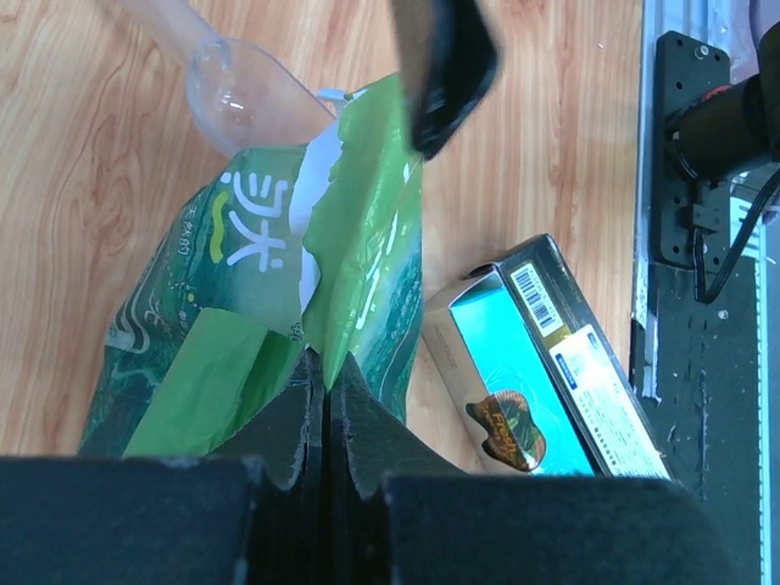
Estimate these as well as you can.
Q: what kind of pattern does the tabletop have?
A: It has a light brown wood grain pattern.
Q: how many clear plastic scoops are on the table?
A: There is one clear scoop.
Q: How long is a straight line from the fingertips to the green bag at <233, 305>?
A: 0.039 m.
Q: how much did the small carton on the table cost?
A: can't tell from the photo
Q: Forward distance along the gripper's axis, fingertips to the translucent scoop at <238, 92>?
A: 0.207 m.
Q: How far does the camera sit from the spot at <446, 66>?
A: 0.081 m.
